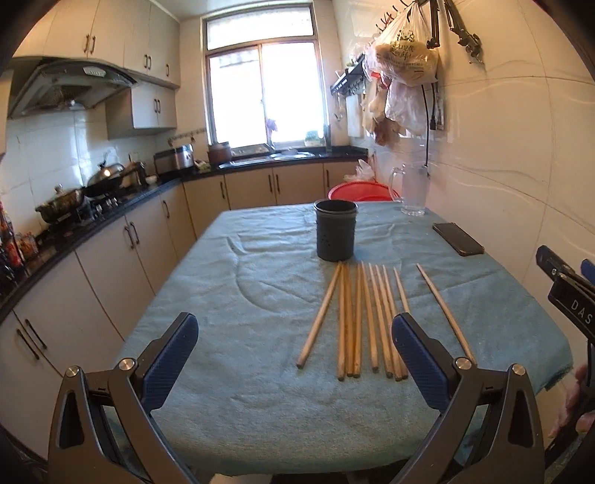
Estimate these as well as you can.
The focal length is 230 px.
Point <205, 330> sits 287 mm from the camera.
Point <131, 168> sits 1047 mm from the camera.
Point <252, 366> sits 233 mm from the camera.
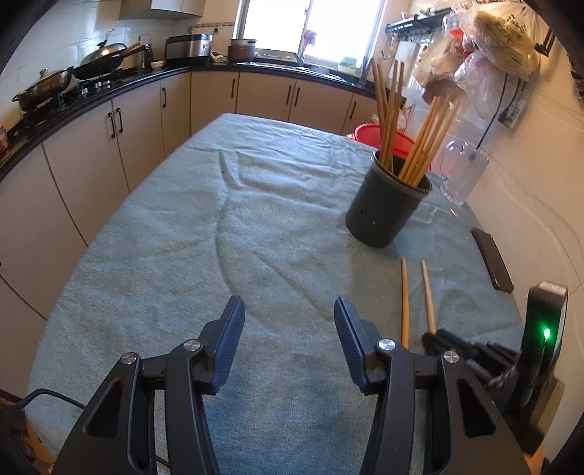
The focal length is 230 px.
Point <308, 221> sits 283 mm from the camera.
Point <236, 409> sits 131 mm from the camera.
Point <266, 367> sits 160 mm from the camera.
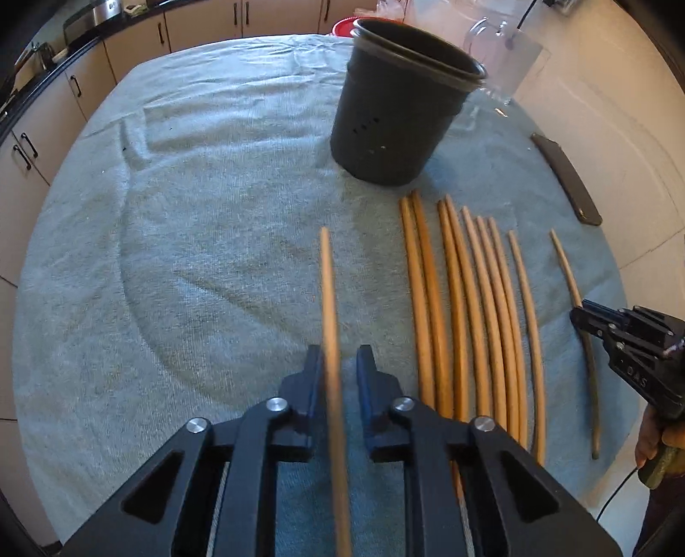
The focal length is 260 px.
Point <233, 167> sits 161 mm from the camera.
Point <144, 306> sits 120 mm from the camera.
Point <289, 273> sits 142 mm from the camera.
